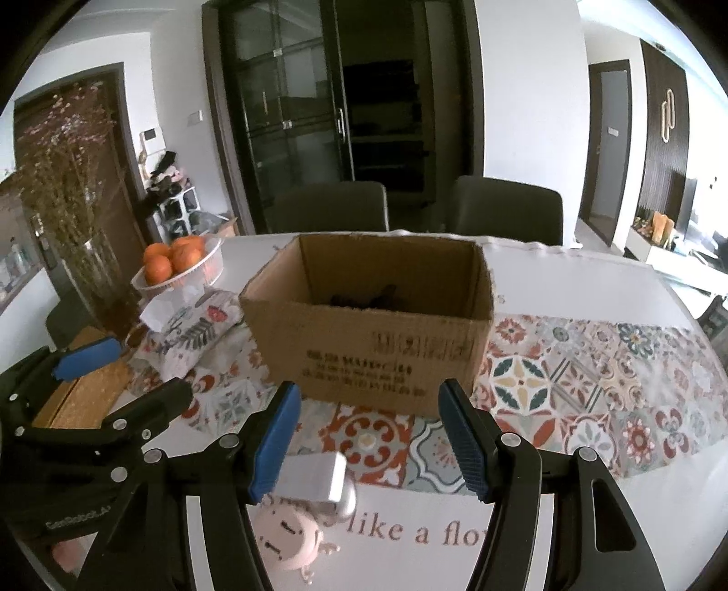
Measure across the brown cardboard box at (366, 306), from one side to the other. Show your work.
True size ≈ 20.0 cm
Edge pixels: (356, 404), (374, 235)
Apparent size = √((374 - 356)² + (404 - 235)²) = 170 px
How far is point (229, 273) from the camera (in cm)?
62.0
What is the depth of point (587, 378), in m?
0.30
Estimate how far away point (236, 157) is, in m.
1.49
